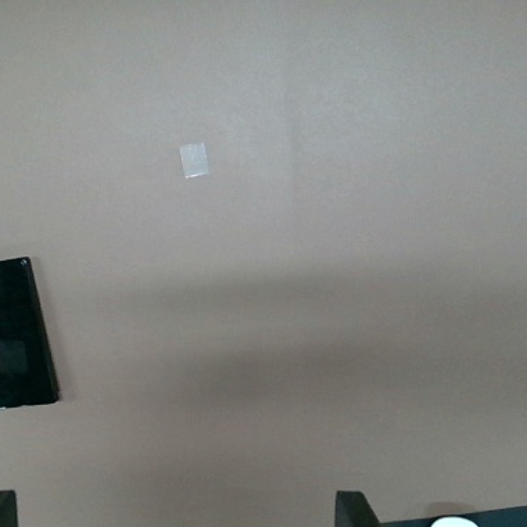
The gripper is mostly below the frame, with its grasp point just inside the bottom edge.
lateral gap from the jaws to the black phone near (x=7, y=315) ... left: 202mm
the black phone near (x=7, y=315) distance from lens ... 558mm
